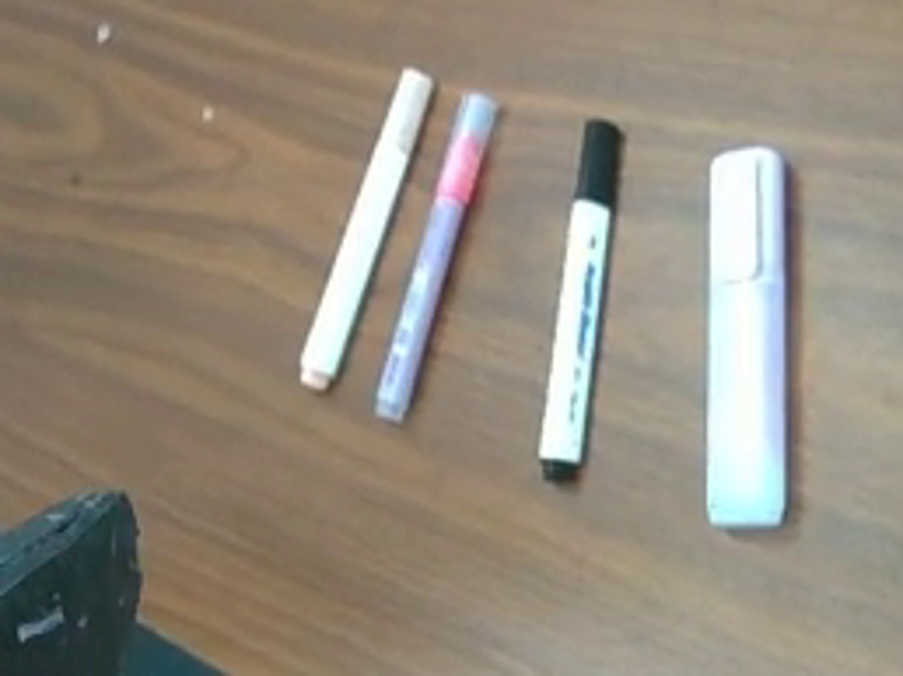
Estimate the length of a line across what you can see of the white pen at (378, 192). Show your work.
Actual size: about 12.3 cm
Opposite edges: (310, 388), (420, 74)
Apparent size = sqrt((420 - 310)^2 + (388 - 74)^2) = 333 px
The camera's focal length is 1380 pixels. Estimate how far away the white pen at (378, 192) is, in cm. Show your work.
Distance from the camera = focal length * actual size / apparent size = 1380 * 12.3 / 333 = 51.0 cm
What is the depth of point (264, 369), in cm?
52.3
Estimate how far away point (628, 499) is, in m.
0.436
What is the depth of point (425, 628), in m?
0.461
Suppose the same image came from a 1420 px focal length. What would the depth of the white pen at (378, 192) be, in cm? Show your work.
Distance from the camera = focal length * actual size / apparent size = 1420 * 12.3 / 333 = 52.5 cm
